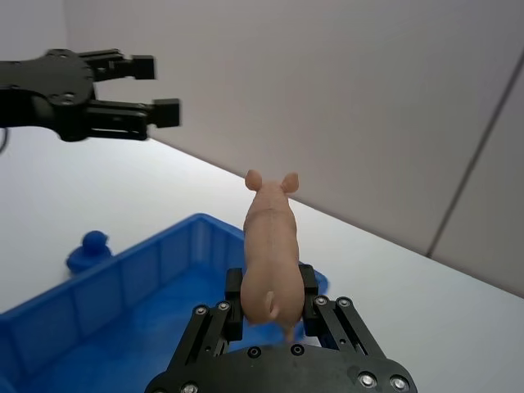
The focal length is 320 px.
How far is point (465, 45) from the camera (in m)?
0.38
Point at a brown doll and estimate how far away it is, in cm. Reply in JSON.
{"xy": [272, 291], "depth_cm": 14.9}
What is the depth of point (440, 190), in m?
0.46
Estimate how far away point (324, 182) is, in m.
0.56
